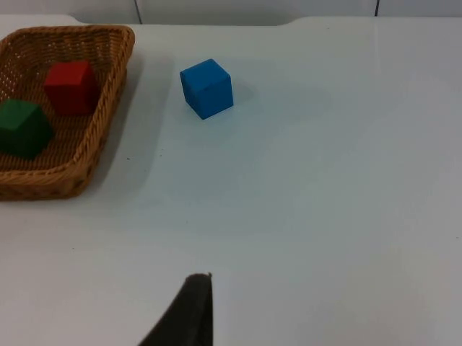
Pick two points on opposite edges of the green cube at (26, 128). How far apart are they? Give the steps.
Real size ~ 6.7 cm
Endpoints: (26, 101), (26, 158)
Size in pixels = 158 - 101 = 57 px
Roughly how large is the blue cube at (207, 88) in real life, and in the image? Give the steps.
Real size ~ 6.6 cm
Endpoints: (197, 64), (218, 111)
Size in pixels = sqrt((218 - 197)**2 + (111 - 64)**2) = 51 px
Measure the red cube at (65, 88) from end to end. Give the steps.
Real size ~ 6.9 cm
Endpoints: (44, 88), (98, 88)
Size in pixels = 98 - 44 = 54 px
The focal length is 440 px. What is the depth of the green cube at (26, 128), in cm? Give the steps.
Depth = focal length * real size / size in pixels = 440 * 6.7 / 57 = 51.7 cm
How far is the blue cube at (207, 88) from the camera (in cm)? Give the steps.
Depth = focal length * real size / size in pixels = 440 * 6.6 / 51 = 56.9 cm
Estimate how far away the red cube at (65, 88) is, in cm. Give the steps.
Depth = focal length * real size / size in pixels = 440 * 6.9 / 54 = 56.2 cm
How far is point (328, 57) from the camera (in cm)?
64.3
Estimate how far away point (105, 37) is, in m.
0.629
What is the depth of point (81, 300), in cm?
42.7
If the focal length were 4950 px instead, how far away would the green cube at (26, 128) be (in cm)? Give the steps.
Depth = focal length * real size / size in pixels = 4950 * 6.7 / 57 = 581.8 cm
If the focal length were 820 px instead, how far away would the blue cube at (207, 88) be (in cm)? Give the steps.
Depth = focal length * real size / size in pixels = 820 * 6.6 / 51 = 106.1 cm
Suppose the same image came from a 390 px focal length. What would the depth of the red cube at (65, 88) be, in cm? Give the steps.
Depth = focal length * real size / size in pixels = 390 * 6.9 / 54 = 49.8 cm
